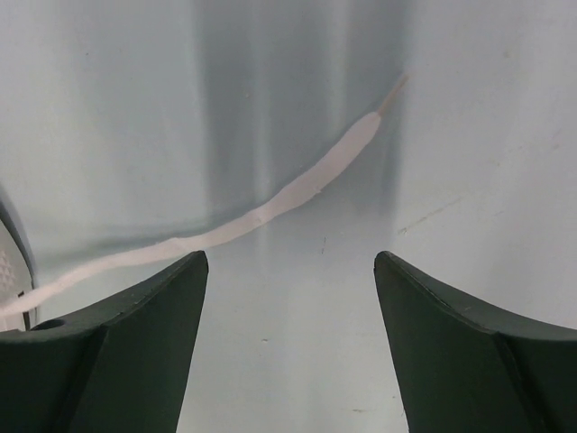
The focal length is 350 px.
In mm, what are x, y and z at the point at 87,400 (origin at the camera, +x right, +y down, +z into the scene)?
(-39, 35, 67)

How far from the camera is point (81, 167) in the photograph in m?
0.17

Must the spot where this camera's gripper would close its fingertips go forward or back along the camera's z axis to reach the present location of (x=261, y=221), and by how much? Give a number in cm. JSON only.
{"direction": "forward", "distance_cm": 2.7}

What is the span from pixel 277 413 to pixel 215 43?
22.7 cm

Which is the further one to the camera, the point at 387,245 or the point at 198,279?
the point at 387,245

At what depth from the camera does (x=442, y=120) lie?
5.86 inches

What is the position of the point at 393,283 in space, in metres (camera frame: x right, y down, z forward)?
(0.037, 0.024, 0.128)

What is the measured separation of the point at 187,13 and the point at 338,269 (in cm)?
13.5

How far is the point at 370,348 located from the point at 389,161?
4.48 inches

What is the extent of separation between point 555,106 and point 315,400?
208mm

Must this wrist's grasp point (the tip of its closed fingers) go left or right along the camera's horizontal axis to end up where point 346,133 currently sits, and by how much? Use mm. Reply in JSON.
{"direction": "right", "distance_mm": 25}

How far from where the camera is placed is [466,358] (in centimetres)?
7.3

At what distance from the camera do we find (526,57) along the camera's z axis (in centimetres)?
13.6

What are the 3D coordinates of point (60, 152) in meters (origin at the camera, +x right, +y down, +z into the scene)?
(-0.112, -0.032, 0.168)

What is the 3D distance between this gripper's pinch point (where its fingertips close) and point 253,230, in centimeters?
3.6

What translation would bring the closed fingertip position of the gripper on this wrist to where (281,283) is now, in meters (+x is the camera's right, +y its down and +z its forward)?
(-0.005, 0.019, 0.043)

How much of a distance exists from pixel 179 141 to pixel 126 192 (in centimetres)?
4.1

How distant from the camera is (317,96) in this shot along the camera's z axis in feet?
0.49

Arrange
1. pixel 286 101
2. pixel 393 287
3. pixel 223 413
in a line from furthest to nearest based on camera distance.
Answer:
pixel 223 413, pixel 286 101, pixel 393 287

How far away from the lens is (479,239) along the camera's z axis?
17.2 cm

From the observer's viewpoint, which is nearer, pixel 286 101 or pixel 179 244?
pixel 286 101

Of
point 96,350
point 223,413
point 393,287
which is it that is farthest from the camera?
point 223,413

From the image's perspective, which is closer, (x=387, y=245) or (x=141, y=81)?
(x=141, y=81)

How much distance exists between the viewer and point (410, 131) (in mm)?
152

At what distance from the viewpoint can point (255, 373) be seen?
0.734 ft

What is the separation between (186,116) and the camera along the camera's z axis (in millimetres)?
157
